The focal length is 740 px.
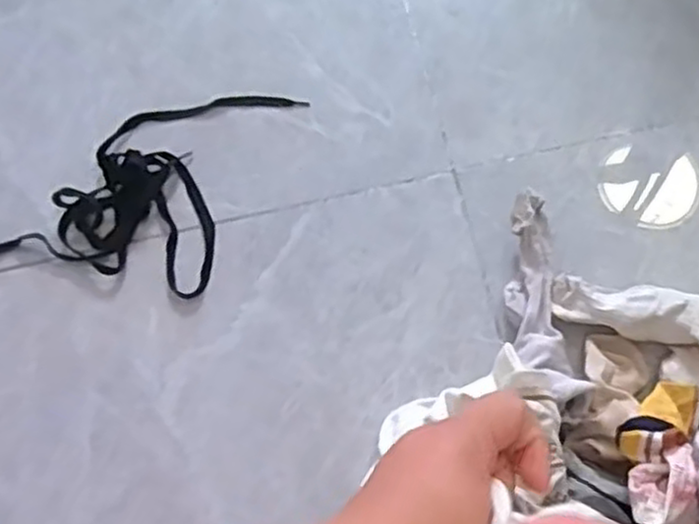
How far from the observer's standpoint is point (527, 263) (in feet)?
2.29

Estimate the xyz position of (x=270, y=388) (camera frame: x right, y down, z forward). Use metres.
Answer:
(-0.070, 0.119, 0.721)

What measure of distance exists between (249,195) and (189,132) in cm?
10.0

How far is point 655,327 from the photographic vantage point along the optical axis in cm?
64.9

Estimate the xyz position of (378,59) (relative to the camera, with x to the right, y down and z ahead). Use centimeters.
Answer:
(3.6, -22.9, 84.0)

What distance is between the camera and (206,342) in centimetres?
74.0

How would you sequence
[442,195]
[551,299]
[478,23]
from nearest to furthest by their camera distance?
[551,299] < [442,195] < [478,23]

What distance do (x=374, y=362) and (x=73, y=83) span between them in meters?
0.46

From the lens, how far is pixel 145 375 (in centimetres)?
73.3

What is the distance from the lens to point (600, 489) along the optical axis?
0.60 metres

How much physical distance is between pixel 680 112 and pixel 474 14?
0.867ft

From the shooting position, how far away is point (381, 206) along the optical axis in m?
0.77

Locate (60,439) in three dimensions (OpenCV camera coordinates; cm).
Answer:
(-25.7, 16.1, 72.9)

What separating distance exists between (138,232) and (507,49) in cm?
44.5

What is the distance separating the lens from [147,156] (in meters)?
0.81

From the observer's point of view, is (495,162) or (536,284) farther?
(495,162)

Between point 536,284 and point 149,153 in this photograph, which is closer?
point 536,284

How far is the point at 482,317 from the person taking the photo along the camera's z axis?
717 millimetres

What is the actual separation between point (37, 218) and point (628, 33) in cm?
66.9

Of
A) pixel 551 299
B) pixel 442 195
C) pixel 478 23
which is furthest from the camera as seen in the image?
pixel 478 23

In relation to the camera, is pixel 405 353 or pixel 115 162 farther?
pixel 115 162

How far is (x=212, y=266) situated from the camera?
768mm

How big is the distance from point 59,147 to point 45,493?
13.85 inches
